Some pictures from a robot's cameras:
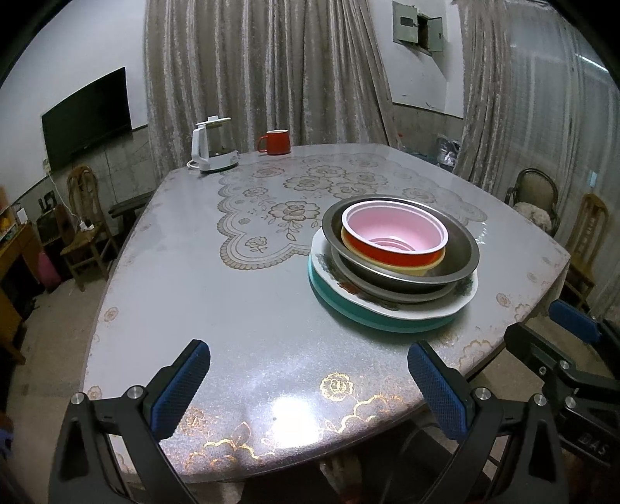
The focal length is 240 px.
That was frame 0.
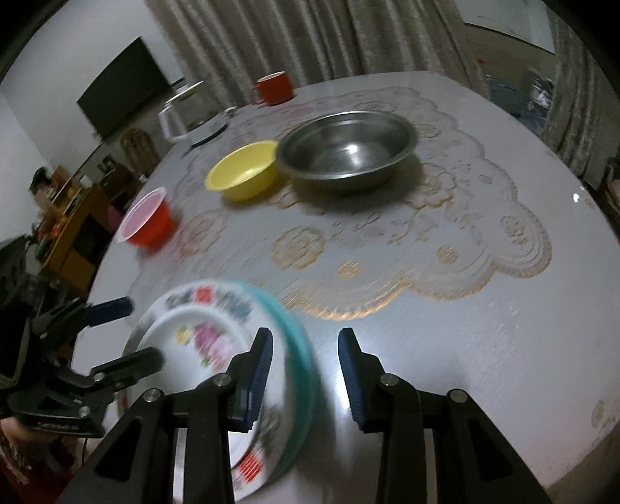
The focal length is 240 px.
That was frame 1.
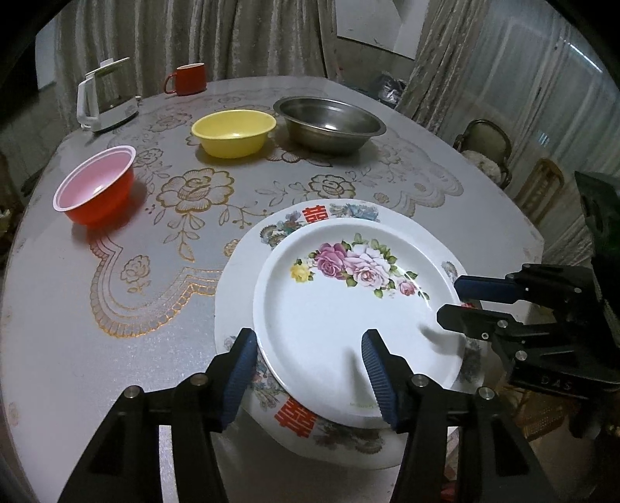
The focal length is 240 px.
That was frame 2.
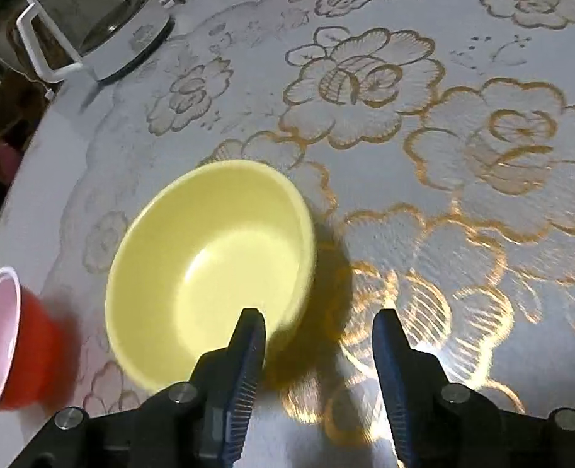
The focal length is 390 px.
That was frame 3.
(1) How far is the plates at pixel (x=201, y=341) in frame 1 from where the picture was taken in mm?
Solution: 197 mm.
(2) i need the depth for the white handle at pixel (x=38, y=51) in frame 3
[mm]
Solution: 352 mm.
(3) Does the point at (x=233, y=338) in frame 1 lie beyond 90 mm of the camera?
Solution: Yes.
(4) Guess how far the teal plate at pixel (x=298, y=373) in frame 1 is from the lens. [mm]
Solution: 152 mm.
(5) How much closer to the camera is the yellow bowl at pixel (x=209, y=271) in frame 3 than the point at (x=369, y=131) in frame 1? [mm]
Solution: 68 mm.
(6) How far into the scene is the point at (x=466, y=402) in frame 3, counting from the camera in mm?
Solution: 74 mm.
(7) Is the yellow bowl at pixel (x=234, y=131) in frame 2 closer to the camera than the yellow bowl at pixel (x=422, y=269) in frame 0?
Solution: No.
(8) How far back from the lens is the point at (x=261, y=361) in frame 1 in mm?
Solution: 89 mm.
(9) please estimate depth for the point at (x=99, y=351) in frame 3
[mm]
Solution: 233 mm.
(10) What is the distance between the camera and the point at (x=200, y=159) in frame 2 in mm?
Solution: 274 mm.
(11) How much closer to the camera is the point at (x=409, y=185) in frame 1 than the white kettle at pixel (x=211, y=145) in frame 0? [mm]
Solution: 369 mm.
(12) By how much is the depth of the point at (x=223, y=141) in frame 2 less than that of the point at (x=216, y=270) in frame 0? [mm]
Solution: 62 mm.
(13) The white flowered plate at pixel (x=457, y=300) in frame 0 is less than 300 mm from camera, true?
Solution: Yes.
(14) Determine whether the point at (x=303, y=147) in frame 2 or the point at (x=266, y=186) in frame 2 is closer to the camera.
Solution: The point at (x=266, y=186) in frame 2.
